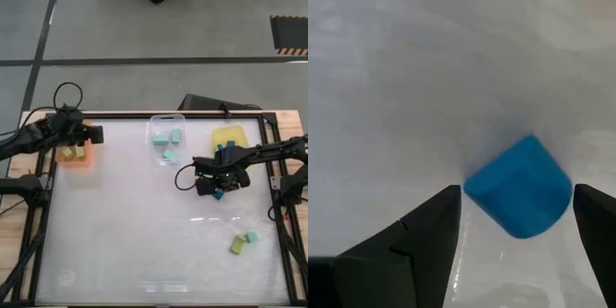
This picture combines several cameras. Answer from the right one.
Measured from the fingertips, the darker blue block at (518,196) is 0.4 centimetres away.
